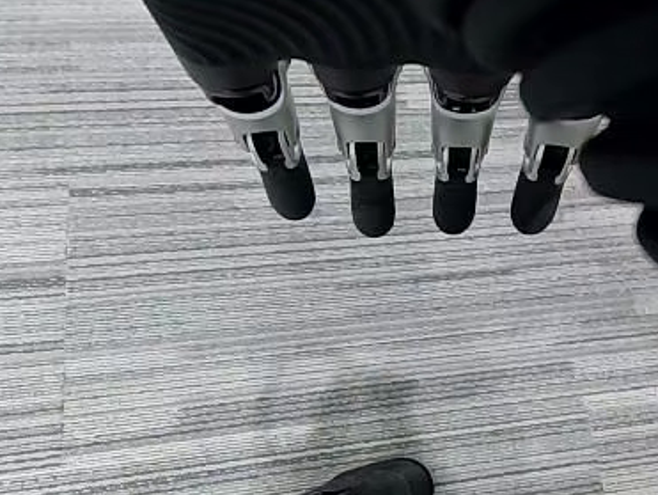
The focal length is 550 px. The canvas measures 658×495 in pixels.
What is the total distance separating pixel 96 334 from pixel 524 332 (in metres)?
0.435

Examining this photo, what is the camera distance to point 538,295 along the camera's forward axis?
590 millimetres

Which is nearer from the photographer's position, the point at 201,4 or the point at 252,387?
the point at 201,4

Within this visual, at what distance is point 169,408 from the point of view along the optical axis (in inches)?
21.42

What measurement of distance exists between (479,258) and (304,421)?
0.260m

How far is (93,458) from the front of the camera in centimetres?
52.8

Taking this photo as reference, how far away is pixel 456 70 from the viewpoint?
0.104m

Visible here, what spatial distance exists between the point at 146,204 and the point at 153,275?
8.0 centimetres

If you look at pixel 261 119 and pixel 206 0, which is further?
pixel 261 119

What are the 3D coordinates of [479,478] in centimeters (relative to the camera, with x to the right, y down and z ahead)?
(15.0, 23.1, 51.8)

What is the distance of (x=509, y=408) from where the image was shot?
543 mm

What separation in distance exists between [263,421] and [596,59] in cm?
52.6

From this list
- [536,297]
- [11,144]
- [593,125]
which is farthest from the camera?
[11,144]

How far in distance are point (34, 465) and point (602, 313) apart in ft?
1.928

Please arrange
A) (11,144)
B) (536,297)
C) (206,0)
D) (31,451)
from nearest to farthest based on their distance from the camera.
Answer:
1. (206,0)
2. (31,451)
3. (536,297)
4. (11,144)

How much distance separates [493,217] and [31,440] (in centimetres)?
51.8

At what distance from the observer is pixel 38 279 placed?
593mm

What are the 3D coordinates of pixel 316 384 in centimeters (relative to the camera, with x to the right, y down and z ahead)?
(-1.3, 13.8, 55.4)

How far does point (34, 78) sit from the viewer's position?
0.681 m

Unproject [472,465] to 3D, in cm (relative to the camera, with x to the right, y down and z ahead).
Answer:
(14.3, 21.9, 52.2)

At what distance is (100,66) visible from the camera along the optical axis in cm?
69.0

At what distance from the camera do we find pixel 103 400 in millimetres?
547

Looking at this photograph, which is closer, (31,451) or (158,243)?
(31,451)
